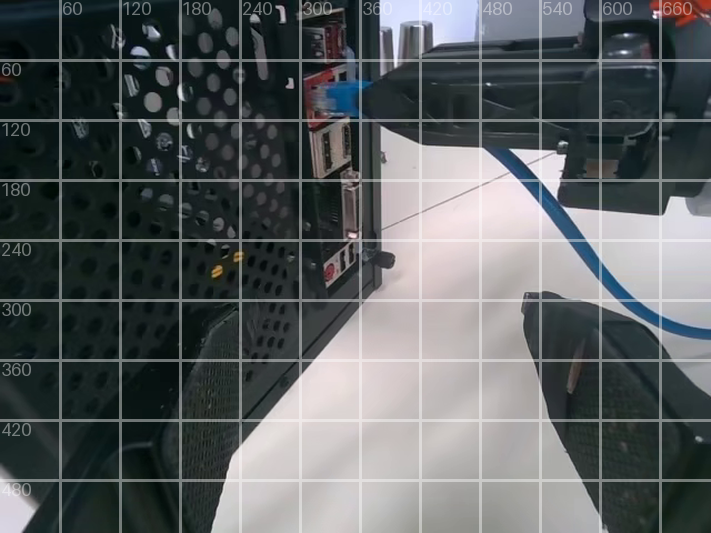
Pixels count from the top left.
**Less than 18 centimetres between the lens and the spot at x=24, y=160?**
yes

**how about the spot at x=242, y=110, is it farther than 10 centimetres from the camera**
yes

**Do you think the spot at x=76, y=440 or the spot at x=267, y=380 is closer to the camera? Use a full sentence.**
Of the spot at x=76, y=440 and the spot at x=267, y=380, the one in front from the camera's view is the spot at x=76, y=440.

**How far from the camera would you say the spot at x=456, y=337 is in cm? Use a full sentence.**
Seen from the camera, the spot at x=456, y=337 lies at a depth of 23.6 centimetres.

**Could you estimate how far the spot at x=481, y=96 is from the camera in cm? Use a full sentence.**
Measured from the camera, the spot at x=481, y=96 is 12.3 centimetres away.

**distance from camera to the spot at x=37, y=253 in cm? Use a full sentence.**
The camera is separated from the spot at x=37, y=253 by 9.6 centimetres.

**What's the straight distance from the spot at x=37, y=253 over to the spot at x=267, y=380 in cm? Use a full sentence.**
The distance of the spot at x=37, y=253 from the spot at x=267, y=380 is about 11.5 centimetres.

